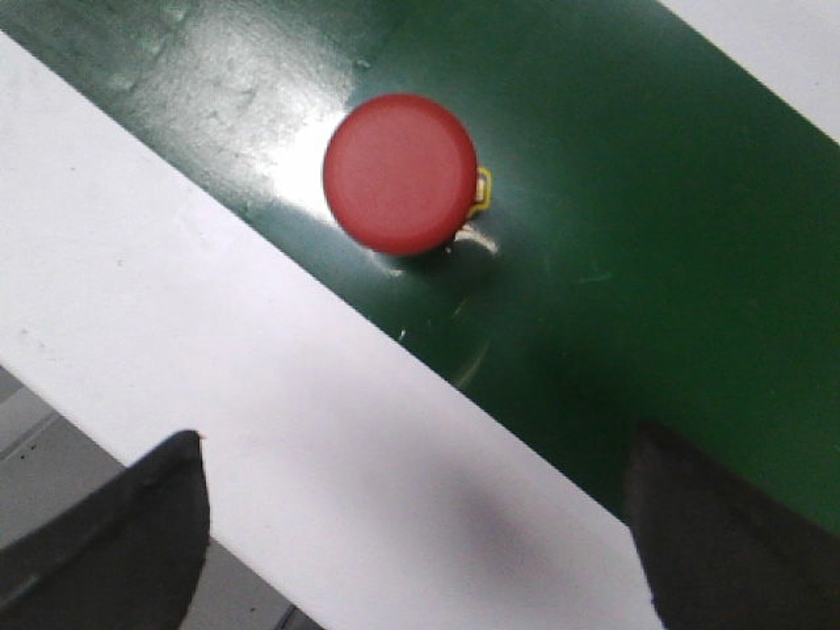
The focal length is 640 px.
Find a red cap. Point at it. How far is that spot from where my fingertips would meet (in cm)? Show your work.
Where the fingertips would meet: at (432, 477), depth ≈ 11.7 cm
Red cap: at (400, 163), depth ≈ 15.8 cm
Forward = object depth - fingertip depth = 15.8 - 11.7 = 4.1 cm
Right of the fingertips ≈ -0.7 cm
Down from the fingertips ≈ -6.5 cm
Total distance = √(forward² + right² + down²) = √(4.1² + (-0.7)² + (-6.5)²) = 7.7 cm
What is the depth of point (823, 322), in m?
0.226
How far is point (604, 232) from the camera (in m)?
0.227
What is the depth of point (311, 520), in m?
0.297
